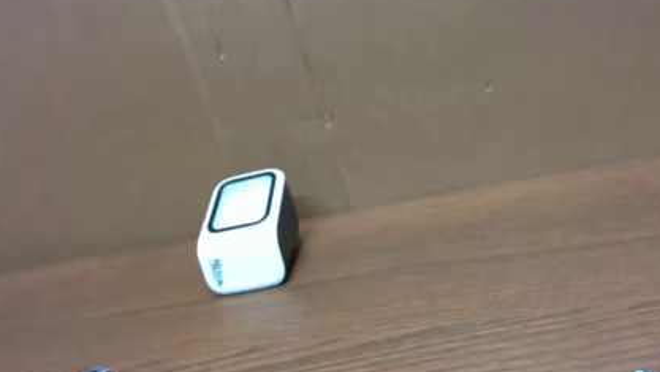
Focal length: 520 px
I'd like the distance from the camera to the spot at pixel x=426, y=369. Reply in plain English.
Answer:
Roughly 0.358 metres from the viewpoint.
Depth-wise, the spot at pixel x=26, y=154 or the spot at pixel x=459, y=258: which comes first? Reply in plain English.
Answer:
The nearer one is the spot at pixel x=459, y=258.
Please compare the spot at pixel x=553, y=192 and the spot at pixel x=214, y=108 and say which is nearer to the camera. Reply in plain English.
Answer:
That would be the spot at pixel x=553, y=192.
